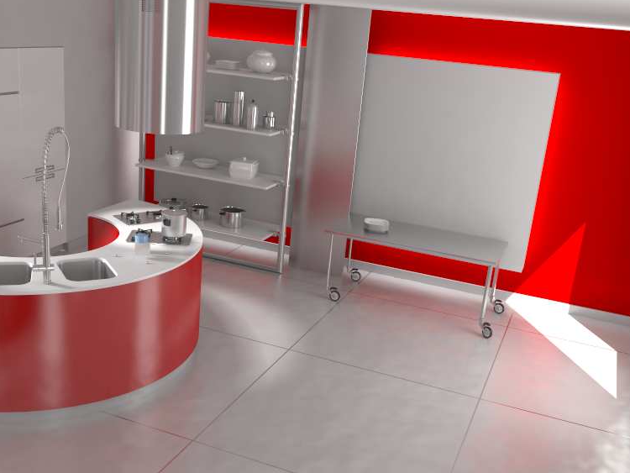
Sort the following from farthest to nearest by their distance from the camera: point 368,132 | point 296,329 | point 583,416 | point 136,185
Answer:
1. point 136,185
2. point 368,132
3. point 296,329
4. point 583,416

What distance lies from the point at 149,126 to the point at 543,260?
4.02 m

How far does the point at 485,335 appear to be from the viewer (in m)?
6.44

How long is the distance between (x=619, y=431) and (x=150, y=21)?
420 centimetres

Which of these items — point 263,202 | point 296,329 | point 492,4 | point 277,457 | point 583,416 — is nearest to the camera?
point 492,4

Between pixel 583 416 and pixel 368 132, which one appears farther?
pixel 368 132

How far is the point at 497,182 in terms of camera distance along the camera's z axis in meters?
6.86

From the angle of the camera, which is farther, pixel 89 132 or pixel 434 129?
pixel 89 132

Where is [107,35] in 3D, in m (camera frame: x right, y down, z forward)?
(-2.12, -2.05, 7.60)

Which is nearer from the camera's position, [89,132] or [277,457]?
[277,457]

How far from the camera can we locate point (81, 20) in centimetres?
719

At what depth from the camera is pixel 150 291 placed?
15.5 ft

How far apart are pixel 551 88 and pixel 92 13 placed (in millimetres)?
4395

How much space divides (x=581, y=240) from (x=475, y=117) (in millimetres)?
1532

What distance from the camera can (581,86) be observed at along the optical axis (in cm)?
670

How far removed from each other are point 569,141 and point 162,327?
4105 mm

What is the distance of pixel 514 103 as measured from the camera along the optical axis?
664cm

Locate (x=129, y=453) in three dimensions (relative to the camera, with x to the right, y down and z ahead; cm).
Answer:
(-109, 127, 431)

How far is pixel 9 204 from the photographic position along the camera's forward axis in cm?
671

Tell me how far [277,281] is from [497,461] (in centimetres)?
322

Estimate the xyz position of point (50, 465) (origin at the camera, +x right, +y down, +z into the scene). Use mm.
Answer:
(-1491, 1294, 4126)

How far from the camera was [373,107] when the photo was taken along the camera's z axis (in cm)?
711

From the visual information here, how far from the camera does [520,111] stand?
664 centimetres
